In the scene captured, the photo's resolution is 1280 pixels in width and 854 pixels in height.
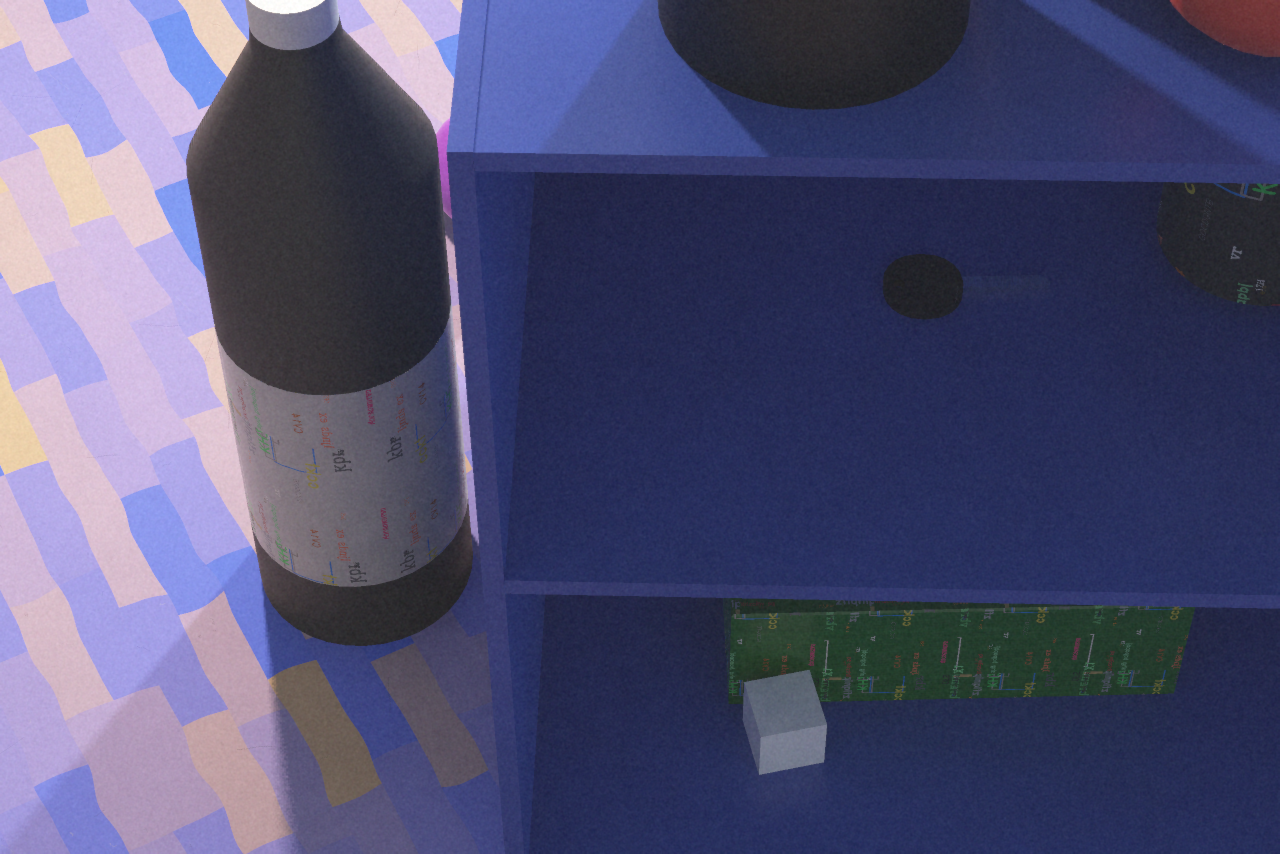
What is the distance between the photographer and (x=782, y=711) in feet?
3.45

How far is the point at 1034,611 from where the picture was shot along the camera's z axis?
3.420ft

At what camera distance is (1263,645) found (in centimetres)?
110.2

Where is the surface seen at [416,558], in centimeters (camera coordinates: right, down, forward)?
(-8.8, 5.2, 108.3)

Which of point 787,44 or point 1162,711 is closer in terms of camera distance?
point 787,44

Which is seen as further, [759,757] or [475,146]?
[759,757]

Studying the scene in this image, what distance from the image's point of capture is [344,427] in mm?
1010

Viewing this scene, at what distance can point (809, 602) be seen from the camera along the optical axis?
104.4 cm

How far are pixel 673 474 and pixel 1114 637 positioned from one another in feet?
0.76

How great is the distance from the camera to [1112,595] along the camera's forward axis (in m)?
0.88

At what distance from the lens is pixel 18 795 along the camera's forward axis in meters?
1.07

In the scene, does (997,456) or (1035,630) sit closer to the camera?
(997,456)

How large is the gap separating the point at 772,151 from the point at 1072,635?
374mm

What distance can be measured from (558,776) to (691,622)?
9.0 cm

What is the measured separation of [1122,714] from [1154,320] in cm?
19.4

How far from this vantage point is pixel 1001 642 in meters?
1.06

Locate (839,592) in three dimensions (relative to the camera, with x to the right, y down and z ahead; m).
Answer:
(0.064, 0.053, 0.887)

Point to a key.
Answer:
(941, 285)
